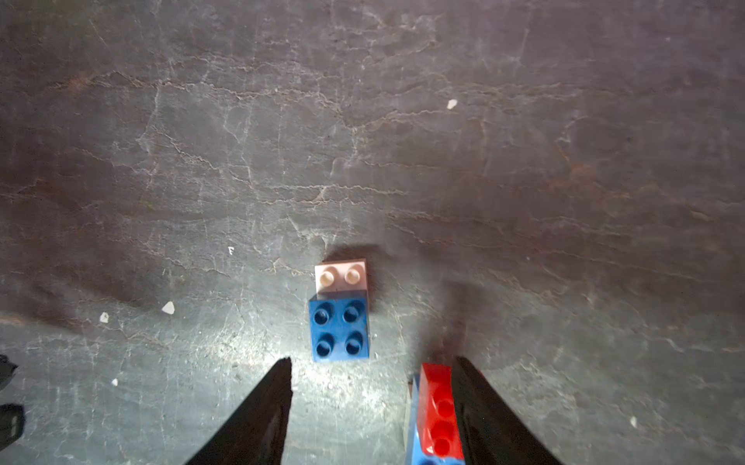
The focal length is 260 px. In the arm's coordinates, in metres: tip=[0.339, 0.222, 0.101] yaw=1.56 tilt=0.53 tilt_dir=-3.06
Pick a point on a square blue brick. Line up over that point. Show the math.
Square blue brick: at (337, 310)
Where the gripper would land: (375, 314)
Offset right in the image ≈ -0.020 m
Offset up in the image ≈ 0.010 m
Image right, in the arm's axes = (cos(yaw), sin(yaw)) = (cos(1.56), sin(1.56)) = (0.011, 1.000)
Image up, in the arm's axes = (-sin(yaw), cos(yaw)) = (-1.000, 0.011)
Move = offset right · image right + offset up · image up = -0.020 · (0.011, 1.000) + 0.010 · (-1.000, 0.011) = (-0.010, -0.020) m
New position = tip + move = (0.339, 0.222) + (-0.010, -0.020) = (0.329, 0.202) m
Distance to move = √((-0.010)² + (-0.020)²) = 0.022 m
Already lined up (within 0.02 m)? 0.022 ≥ 0.02, so no
